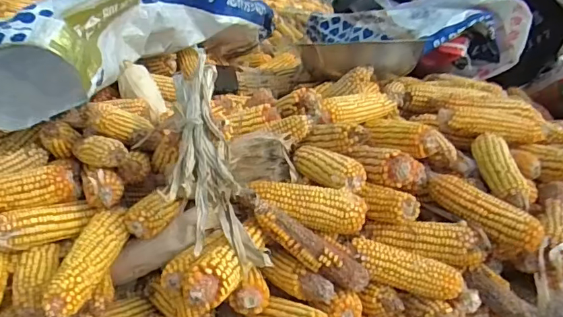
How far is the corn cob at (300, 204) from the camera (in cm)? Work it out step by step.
Edges: (250, 188), (366, 203)
True size ~ 15.1 cm
Size in the image = sqrt((366 - 250)**2 + (203 - 188)**2) = 117 px
Focal length ~ 480 px
Depth = focal length * true size / size in the image = 480 * 15.1 / 117 = 61.9 cm
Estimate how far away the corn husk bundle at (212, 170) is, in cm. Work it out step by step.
Edges: (189, 49), (253, 266)
True size ~ 27.7 cm
Size in the image = sqrt((253 - 189)**2 + (266 - 49)**2) = 226 px
Depth = focal length * true size / size in the image = 480 * 27.7 / 226 = 58.8 cm
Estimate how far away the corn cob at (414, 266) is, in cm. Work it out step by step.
Edges: (352, 249), (465, 285)
True size ~ 14.9 cm
Size in the image = sqrt((465 - 352)**2 + (285 - 249)**2) = 119 px
Depth = focal length * true size / size in the image = 480 * 14.9 / 119 = 60.1 cm
